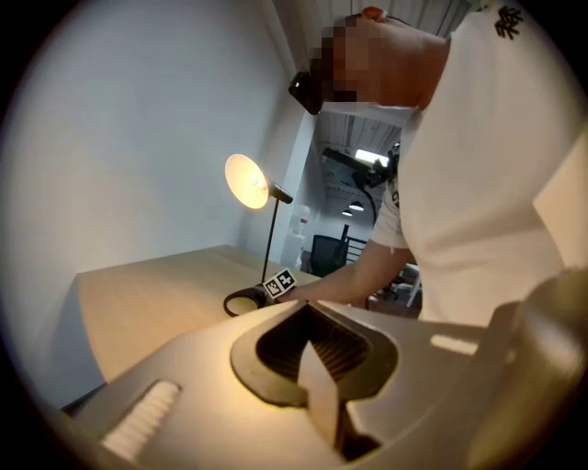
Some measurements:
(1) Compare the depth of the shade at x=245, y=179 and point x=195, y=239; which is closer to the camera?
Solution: the shade at x=245, y=179
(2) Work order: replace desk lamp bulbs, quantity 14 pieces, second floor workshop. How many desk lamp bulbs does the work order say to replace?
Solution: The work order says to replace 14 bulbs.
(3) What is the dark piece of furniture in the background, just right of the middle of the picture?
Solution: It is a black office chair.
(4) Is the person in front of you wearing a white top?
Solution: Yes, the person is wearing a white top.
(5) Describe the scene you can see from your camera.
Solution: A person in a white shirt leans over a light wooden table beside a plain wall, with a headset-like device on their face. A lit desk lamp stands on the table, and a black-and-white square marker is near the person's hand. Parts of a gripper fill the foreground, and an office-like space is visible behind.
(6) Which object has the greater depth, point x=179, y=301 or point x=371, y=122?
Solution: point x=371, y=122
